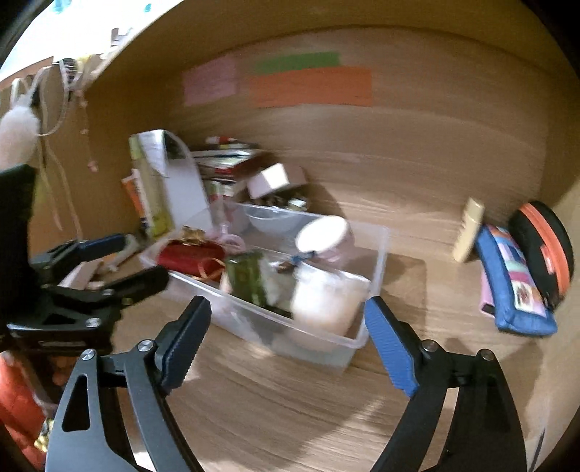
Q: Pixel (206, 245): less than 50 cm from camera?
A: yes
Q: Pixel (375, 413): less than 32 cm from camera?
A: yes
Q: Pixel (331, 210): less than 30 cm from camera?
A: no
Q: Pixel (342, 312): less than 30 cm from camera?
A: yes
Q: Pixel (398, 185): less than 50 cm from camera?
A: yes
Q: Pixel (171, 74): less than 64 cm from camera?
A: yes
